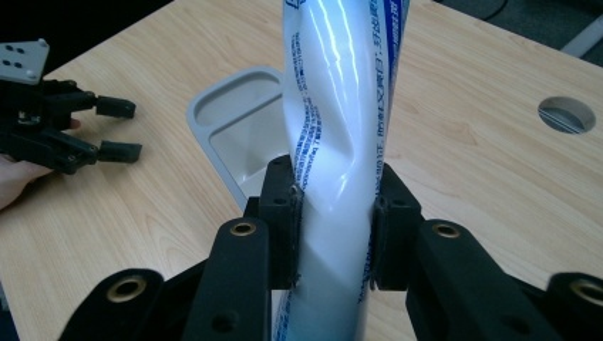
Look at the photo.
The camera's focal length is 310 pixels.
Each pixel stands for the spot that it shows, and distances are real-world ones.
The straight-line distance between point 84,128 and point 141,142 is 87 mm.
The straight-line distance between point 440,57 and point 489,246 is 229 mm.
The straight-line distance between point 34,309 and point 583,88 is 576 mm.
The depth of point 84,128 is 379 mm.
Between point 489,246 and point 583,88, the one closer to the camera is point 489,246.
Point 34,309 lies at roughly 273 mm from the camera.
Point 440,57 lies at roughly 370 mm from the camera.
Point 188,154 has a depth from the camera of 342 mm.
